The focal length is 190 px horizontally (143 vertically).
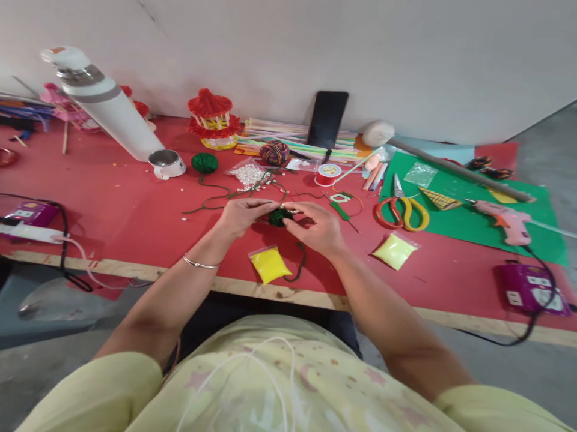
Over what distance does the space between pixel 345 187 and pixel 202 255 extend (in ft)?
1.232

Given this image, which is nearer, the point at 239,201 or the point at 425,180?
the point at 239,201

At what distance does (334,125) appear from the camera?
0.493 meters

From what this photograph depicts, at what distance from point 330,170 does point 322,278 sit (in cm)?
30.3

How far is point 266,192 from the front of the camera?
44.0cm

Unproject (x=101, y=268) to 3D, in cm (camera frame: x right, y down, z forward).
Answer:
(-35.1, 13.2, 31.8)

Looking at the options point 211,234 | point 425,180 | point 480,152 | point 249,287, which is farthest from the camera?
point 480,152

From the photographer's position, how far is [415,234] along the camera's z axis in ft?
1.382

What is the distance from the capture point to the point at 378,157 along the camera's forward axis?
1.645 feet

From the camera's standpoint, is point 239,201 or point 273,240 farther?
point 273,240

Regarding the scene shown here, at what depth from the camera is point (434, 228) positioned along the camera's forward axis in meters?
0.438

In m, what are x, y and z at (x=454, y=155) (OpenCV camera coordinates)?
(0.444, -0.219, 0.567)

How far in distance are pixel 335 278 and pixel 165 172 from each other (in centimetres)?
47.6

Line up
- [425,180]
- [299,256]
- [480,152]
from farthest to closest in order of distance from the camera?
[480,152]
[425,180]
[299,256]

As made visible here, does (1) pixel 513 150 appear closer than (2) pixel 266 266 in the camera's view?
No

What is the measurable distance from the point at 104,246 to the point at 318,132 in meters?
0.593

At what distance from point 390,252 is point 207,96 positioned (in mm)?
554

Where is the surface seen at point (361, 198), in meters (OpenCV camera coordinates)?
(0.165, -0.053, 0.460)

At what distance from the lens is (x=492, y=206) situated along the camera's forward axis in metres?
0.458

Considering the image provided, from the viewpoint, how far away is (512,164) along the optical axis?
55.7 cm

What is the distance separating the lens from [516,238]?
0.435 meters

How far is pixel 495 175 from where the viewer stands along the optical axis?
530mm

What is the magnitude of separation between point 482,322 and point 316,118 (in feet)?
2.066
